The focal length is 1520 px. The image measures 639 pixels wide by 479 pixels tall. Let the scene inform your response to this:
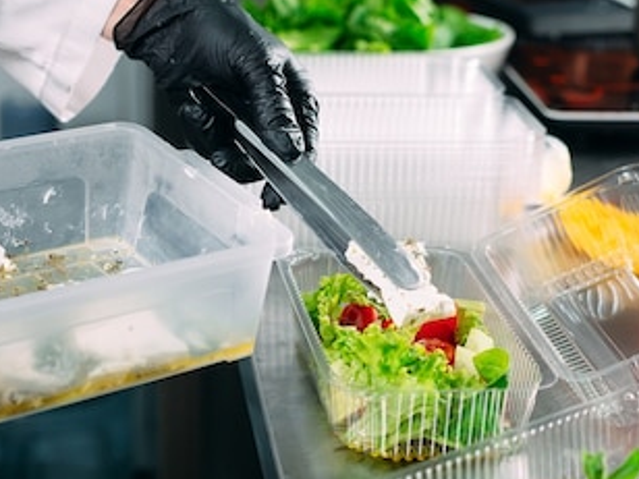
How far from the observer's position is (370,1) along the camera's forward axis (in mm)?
1893

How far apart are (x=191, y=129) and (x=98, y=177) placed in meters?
0.15

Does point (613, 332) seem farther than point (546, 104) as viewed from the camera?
No

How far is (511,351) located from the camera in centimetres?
118

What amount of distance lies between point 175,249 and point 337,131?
1.39ft

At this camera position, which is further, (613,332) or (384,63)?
(384,63)

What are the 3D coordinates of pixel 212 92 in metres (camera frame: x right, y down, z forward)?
(-0.09, -0.13, 1.35)

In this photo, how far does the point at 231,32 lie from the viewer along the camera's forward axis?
132 cm

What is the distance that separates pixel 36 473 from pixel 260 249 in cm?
172

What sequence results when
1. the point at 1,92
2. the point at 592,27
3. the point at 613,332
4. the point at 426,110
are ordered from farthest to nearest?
the point at 1,92
the point at 592,27
the point at 426,110
the point at 613,332

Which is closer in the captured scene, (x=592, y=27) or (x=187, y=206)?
(x=187, y=206)

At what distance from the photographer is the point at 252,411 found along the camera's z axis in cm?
123

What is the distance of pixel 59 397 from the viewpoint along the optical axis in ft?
3.32

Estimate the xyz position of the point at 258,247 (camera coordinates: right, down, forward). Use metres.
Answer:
(-0.04, 0.01, 1.04)

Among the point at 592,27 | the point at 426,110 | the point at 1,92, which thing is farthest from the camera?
the point at 1,92

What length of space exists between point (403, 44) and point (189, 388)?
55 cm

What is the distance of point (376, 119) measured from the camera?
5.09ft

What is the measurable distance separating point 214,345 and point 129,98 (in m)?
1.78

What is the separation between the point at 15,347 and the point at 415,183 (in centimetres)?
56

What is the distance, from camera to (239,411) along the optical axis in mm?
1589

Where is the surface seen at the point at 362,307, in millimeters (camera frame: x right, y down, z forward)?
(34, 54, 1201)

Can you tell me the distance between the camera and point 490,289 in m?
1.27

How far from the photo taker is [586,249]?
1.36m
